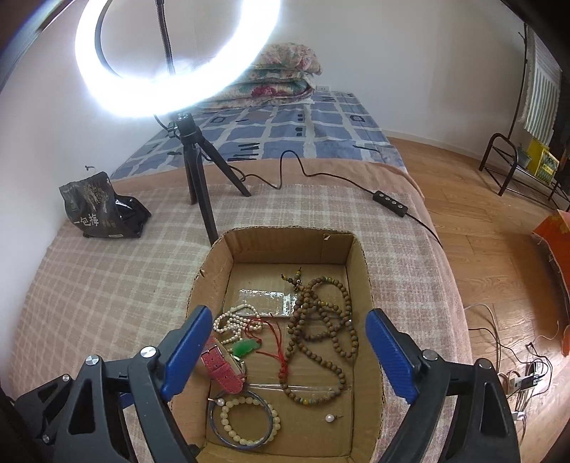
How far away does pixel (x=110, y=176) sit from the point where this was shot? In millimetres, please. 618 mm
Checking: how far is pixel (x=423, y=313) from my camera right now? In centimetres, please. 23.6 cm
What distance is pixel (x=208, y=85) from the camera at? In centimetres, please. 19.0 cm
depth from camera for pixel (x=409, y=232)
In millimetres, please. 325 mm
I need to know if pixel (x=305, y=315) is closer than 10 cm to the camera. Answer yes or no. No
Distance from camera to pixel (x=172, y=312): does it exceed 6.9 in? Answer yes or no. Yes
